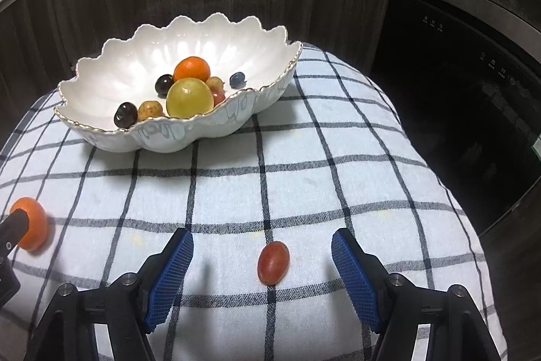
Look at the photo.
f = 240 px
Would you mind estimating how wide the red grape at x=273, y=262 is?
20 millimetres
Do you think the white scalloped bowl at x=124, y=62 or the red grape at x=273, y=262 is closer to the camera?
The red grape
